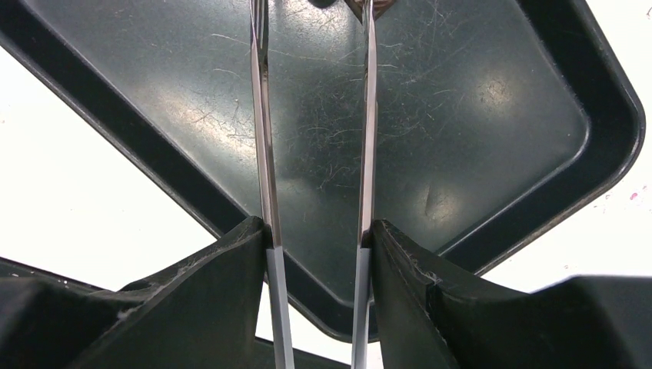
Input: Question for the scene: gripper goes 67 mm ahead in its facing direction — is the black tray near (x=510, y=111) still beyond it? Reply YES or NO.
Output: YES
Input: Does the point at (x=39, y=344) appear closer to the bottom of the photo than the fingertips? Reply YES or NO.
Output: YES
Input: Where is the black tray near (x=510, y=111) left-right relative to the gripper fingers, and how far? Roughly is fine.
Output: right 5 in
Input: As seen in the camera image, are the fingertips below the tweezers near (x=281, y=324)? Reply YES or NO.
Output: NO
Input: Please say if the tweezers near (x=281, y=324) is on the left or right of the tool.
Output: left
